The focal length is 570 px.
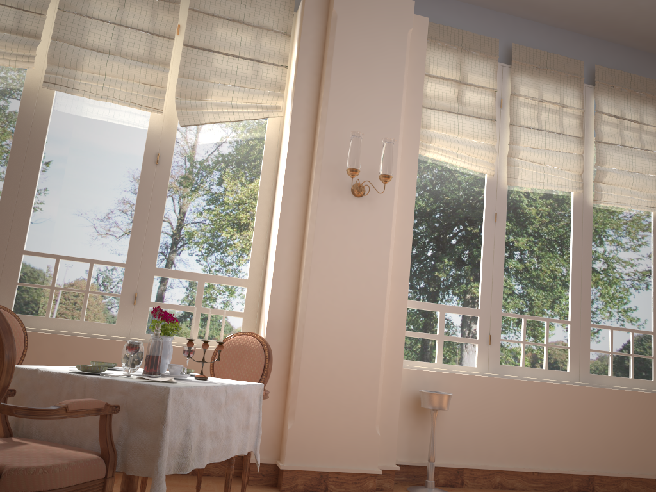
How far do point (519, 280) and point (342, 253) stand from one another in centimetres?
174

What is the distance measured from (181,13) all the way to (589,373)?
4.28 m

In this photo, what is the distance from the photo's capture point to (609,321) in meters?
4.81

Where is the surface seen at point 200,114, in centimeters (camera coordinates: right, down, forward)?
(-88, -96, 394)

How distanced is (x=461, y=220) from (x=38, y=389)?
3343mm

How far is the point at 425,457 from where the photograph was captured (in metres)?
4.05

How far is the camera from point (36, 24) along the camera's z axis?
375 cm

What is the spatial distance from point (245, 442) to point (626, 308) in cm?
376

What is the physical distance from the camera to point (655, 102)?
17.1 feet

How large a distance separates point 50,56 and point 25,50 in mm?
146

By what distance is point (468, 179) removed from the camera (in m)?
4.65

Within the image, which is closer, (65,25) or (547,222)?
(65,25)

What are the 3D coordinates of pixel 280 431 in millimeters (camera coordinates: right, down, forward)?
(-300, 1138, 3621)

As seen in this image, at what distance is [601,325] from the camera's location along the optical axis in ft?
15.6

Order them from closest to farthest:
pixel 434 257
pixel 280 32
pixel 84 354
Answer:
pixel 84 354 < pixel 280 32 < pixel 434 257

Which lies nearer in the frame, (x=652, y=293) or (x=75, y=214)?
(x=75, y=214)

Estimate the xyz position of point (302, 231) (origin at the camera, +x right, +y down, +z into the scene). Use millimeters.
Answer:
(-171, -145, 3848)

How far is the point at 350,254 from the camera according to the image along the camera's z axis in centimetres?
376

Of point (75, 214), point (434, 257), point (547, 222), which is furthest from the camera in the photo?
point (547, 222)

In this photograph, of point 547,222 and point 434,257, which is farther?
point 547,222

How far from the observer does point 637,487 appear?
14.6 feet

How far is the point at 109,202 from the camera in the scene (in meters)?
3.90

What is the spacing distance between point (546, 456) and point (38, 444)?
3.63 m
